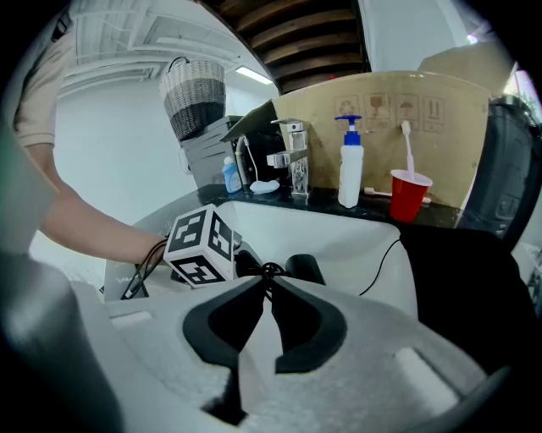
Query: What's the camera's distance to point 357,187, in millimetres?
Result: 211 mm, roughly.
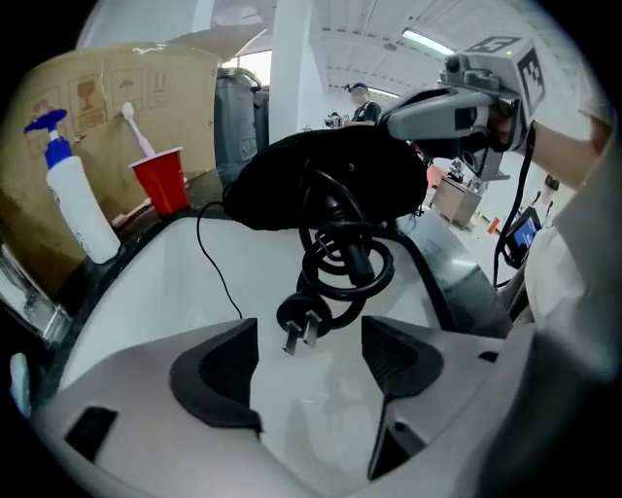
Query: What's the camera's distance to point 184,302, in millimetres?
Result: 161 mm, roughly.
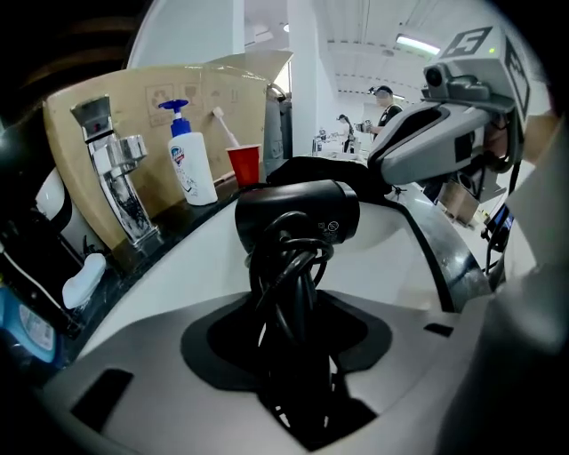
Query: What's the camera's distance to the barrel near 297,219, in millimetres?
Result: 106 mm, roughly.
